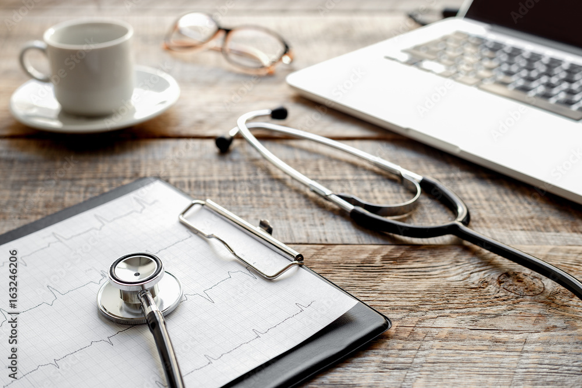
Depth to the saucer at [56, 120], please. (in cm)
about 58.4 cm
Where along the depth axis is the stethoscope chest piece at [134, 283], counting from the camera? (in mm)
about 418 mm
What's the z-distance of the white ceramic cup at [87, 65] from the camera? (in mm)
about 566 mm
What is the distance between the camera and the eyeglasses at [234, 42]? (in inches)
about 28.9 in
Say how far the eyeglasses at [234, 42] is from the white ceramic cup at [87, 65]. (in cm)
about 19.5 cm
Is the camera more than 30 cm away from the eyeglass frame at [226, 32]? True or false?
true
